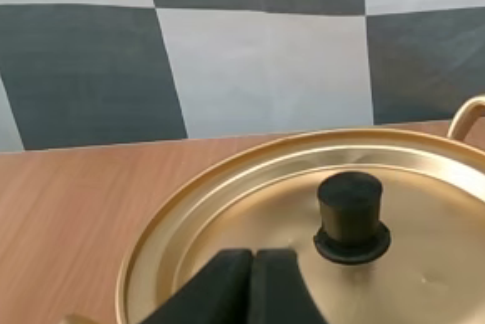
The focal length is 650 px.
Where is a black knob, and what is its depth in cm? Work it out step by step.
Position in the image: (354, 236)
Edges: (352, 171), (352, 263)
Size in pixels = 263 − 171 = 92 px
Actual size ≈ 3.4 cm
Distance = focal length × actual size ÷ size in pixels = 650 × 3.4 ÷ 92 = 24.0 cm
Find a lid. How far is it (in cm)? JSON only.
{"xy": [460, 303], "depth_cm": 22.1}
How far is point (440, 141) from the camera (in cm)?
30.0
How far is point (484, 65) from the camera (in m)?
0.455
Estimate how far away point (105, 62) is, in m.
0.512
